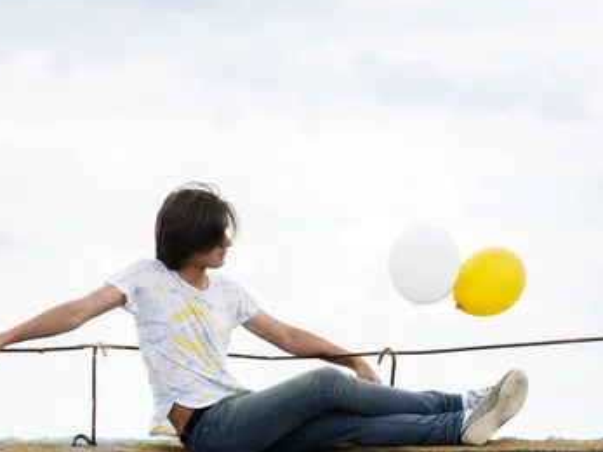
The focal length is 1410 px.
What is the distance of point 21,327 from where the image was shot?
5815 millimetres

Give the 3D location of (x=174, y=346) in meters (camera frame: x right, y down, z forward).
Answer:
(-0.55, 0.52, 6.10)

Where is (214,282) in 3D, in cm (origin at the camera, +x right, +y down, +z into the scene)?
(-40, 26, 642)

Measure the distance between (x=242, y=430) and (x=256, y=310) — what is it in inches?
29.0

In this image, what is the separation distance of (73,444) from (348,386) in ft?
4.41

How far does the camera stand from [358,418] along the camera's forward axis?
20.5 feet

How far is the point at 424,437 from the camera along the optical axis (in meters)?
6.22

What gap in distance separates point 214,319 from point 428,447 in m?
1.10

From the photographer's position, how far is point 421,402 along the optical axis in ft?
20.8

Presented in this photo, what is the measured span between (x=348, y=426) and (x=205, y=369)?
690mm

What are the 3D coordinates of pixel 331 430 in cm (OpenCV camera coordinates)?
(13, 90, 624)

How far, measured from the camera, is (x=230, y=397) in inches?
242

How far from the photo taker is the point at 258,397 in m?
6.01

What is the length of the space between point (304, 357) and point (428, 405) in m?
0.70

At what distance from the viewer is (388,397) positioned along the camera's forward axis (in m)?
6.26

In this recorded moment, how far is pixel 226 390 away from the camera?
6.17 m

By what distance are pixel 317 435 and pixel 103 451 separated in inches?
37.9

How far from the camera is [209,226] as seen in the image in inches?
241
